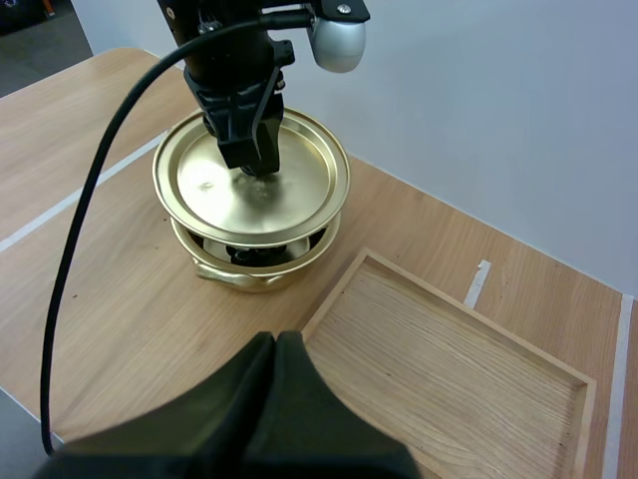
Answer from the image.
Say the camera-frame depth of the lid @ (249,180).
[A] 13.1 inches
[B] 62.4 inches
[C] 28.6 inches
[A]
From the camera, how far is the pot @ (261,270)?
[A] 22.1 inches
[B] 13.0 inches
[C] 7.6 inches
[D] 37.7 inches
[B]
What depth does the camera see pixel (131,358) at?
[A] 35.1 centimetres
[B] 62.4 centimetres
[A]
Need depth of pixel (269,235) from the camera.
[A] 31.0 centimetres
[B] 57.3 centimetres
[A]
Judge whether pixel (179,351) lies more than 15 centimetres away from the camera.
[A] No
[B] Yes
[B]
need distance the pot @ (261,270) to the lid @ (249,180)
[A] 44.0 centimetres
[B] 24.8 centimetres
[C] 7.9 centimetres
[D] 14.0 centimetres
[C]
